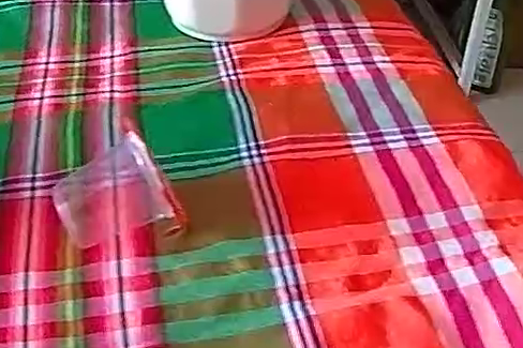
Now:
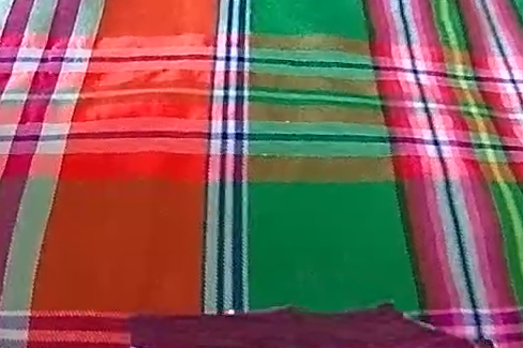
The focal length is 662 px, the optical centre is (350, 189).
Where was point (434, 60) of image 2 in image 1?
[61, 54]
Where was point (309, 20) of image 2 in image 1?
out of view
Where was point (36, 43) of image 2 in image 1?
out of view
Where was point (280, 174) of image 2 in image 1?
out of view
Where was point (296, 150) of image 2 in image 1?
out of view
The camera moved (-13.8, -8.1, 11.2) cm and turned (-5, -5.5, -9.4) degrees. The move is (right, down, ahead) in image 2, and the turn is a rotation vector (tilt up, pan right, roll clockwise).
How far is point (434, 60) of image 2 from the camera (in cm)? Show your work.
Match in image 1: (61, 54)
Lens distortion: too large to triangulate
Estimated depth ≈ 22.6 cm
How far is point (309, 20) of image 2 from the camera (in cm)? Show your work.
Match in image 1: out of view, so can't triangulate
Estimated depth ≈ 22.6 cm
